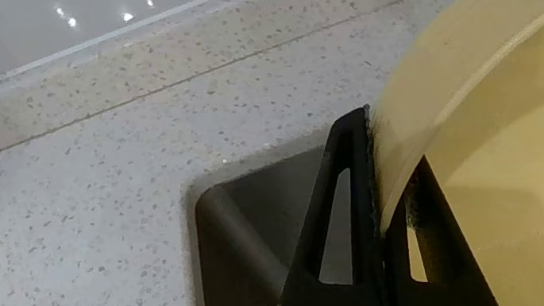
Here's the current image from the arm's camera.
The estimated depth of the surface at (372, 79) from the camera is 31.9 cm.
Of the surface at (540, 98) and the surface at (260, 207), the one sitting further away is the surface at (260, 207).
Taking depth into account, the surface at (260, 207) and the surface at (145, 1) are 17.2 cm apart.
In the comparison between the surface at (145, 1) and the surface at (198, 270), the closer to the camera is the surface at (198, 270).
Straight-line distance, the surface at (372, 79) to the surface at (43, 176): 21.8 cm.
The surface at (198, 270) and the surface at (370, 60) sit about 16.9 cm from each other.
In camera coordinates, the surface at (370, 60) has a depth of 33.0 cm.
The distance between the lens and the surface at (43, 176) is 34.3 cm.
